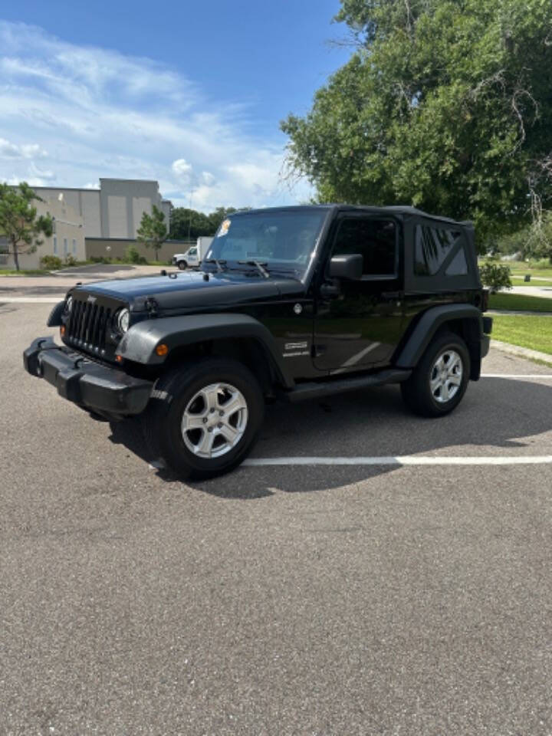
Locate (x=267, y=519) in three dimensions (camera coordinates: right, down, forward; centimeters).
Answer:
(-5, 93, 328)

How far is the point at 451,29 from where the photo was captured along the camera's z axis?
46.5 ft

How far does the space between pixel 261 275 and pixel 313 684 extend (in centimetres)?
299

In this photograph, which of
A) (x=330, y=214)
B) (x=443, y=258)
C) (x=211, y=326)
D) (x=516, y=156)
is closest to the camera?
(x=211, y=326)

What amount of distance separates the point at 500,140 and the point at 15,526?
13920 mm

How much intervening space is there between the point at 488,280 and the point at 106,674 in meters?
21.3

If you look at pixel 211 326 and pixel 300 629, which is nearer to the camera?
pixel 300 629

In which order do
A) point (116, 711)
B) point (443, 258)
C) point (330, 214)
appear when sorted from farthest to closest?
point (443, 258) > point (330, 214) > point (116, 711)

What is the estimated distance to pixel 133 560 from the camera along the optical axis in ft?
9.26

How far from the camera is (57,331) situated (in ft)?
36.2

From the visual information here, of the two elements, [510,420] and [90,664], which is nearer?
[90,664]

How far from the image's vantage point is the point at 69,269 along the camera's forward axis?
40812 millimetres

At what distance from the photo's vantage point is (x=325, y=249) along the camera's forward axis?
4.28 meters

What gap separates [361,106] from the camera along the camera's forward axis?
1586cm

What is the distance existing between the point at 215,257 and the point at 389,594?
3.41 m

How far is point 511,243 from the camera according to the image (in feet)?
183

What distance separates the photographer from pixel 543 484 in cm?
390

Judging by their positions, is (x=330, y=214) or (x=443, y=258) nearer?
(x=330, y=214)

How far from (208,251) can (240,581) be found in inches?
133

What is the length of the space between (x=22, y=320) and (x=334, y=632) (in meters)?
12.0

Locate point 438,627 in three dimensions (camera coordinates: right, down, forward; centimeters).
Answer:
(73, 116, 239)

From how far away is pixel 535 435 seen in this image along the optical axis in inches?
196

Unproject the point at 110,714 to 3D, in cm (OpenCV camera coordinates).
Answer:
(-59, 122, 188)
